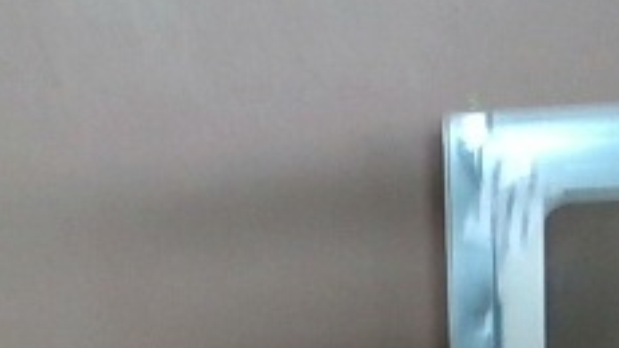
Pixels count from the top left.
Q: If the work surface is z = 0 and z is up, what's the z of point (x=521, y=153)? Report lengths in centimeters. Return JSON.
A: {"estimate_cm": 4}
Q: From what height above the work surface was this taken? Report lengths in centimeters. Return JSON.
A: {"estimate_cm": 47}
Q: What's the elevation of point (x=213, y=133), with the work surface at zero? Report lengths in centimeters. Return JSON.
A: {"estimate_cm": 0}
